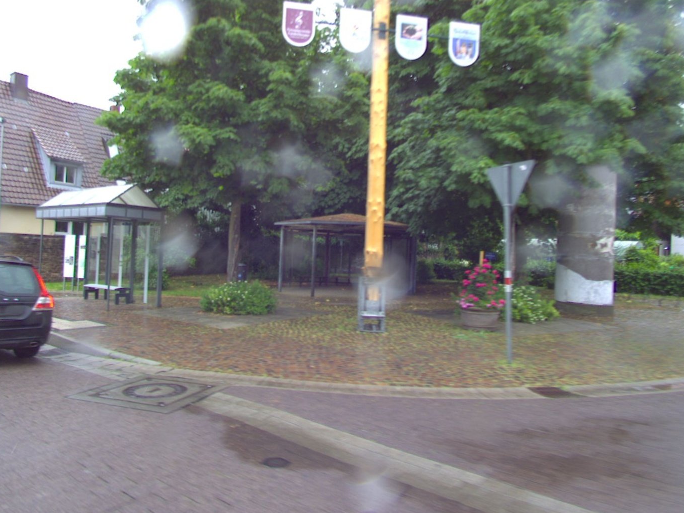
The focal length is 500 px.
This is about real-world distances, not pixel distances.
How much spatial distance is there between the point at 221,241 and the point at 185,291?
8.88 metres

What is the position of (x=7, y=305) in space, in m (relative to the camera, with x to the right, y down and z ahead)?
(-4.19, 0.60, 5.91)

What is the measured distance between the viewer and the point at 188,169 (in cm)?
1069

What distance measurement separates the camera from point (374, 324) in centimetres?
988

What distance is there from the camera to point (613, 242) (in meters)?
13.6

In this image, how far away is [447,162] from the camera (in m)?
12.2

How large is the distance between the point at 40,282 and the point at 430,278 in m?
18.8

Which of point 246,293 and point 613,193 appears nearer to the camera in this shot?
point 246,293

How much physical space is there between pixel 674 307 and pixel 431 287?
8513mm

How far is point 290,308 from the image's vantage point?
42.5 feet

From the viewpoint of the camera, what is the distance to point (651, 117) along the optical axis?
45.2 ft

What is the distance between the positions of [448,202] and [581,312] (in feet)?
14.1

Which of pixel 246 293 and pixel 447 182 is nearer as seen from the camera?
pixel 246 293

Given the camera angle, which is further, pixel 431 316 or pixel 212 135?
pixel 431 316

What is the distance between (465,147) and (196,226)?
18.0 metres

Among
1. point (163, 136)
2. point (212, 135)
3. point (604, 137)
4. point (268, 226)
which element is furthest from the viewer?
point (268, 226)

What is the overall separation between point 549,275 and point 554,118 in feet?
47.4

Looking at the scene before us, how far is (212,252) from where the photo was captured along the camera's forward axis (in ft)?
86.6

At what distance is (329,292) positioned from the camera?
60.5 ft

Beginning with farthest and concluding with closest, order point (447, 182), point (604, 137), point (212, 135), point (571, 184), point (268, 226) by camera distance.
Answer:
point (268, 226) → point (447, 182) → point (571, 184) → point (604, 137) → point (212, 135)

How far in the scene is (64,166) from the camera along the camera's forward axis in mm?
24842

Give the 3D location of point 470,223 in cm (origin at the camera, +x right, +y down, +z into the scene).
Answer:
(512, -128, 2079)

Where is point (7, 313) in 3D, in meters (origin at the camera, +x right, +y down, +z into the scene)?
(-4.20, 0.70, 5.95)
